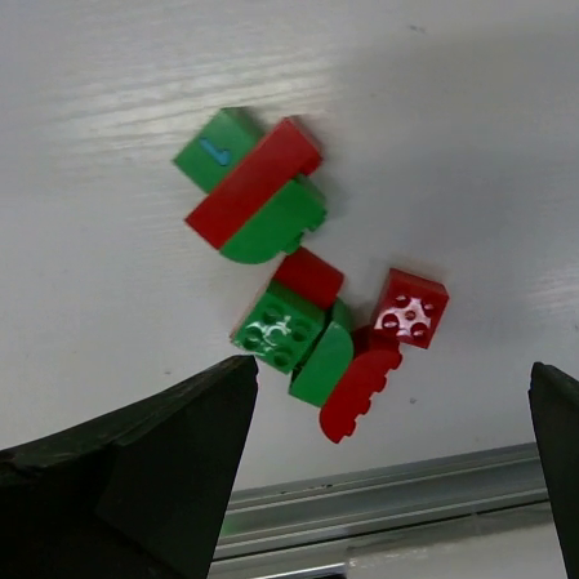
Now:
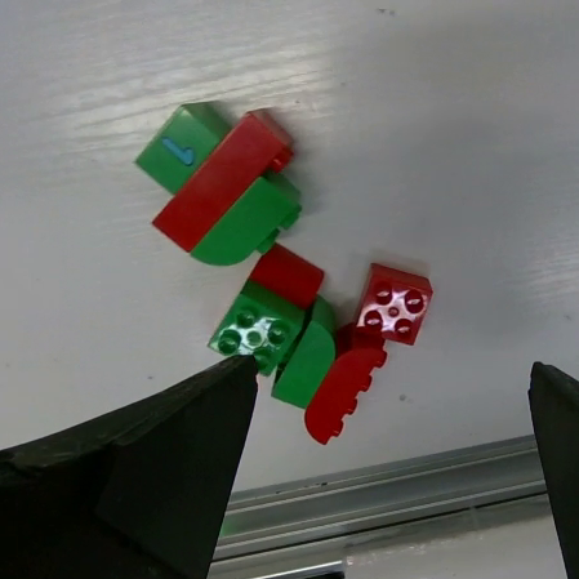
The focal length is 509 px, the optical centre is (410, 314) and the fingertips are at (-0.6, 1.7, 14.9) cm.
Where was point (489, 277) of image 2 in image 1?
[502, 286]
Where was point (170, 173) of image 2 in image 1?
[206, 173]
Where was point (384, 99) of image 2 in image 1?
[409, 112]
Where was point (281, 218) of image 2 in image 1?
[308, 220]
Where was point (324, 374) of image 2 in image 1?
[341, 374]
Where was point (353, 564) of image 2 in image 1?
[356, 566]
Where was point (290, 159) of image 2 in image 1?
[320, 164]
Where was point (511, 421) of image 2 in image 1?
[515, 428]
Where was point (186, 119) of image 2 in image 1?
[224, 121]
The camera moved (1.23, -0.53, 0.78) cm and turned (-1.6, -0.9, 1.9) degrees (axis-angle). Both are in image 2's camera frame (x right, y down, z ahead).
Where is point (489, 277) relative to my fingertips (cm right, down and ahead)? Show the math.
Same point in image 1: (502, 286)
Lens distortion: small
Without the rotation = (502, 286) rotated by (1.6, 0.9, -1.9) degrees = (509, 268)
Shift in x = 509 - 489 = 20 px
Pixels from centre = 509 - 410 = 99 px
Depth = (focal length * move right - pixels from centre * move ahead) / shift = (509 * 1.23 - 99 * 0.78) / 20 = (626.07 - 77.22) / 20 = 548.85 / 20 = 27.4 cm
Right of the camera = (x - centre x) * depth / focal length = (489 - 410) * 27.4 / 509 = 4.3 cm
Down from the camera = (y - centre y) * depth / focal length = (277 - 314) * 27.4 / 509 = -2.0 cm
From the fingertips = (right, down, depth) - fingertips = (4.3, -2.0, 27.4) - (-0.6, 1.7, 14.9) = (4.9, -3.7, 12.5) cm
Is that point where the fingertips would close? no
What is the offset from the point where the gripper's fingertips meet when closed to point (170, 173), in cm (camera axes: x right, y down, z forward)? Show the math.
Same point in image 1: (206, 173)
Lens distortion: small
Without the rotation = (206, 173) rotated by (1.6, 0.9, -1.9) degrees = (209, 165)
Shift in x = 209 - 170 = 39 px
Pixels from centre = 209 - 410 = -201 px
Depth = (focal length * move right - pixels from centre * move ahead) / shift = (509 * 1.23 - (-201) * 0.78) / 39 = (626.07 - (-156.78)) / 39 = 782.85 / 39 = 20.1 cm
Right of the camera = (x - centre x) * depth / focal length = (170 - 410) * 20.1 / 509 = -9.5 cm
Down from the camera = (y - centre y) * depth / focal length = (173 - 314) * 20.1 / 509 = -5.6 cm
From the fingertips = (right, down, depth) - fingertips = (-9.5, -5.6, 20.1) - (-0.6, 1.7, 14.9) = (-8.9, -7.3, 5.2) cm
Is that point where the fingertips would close? no
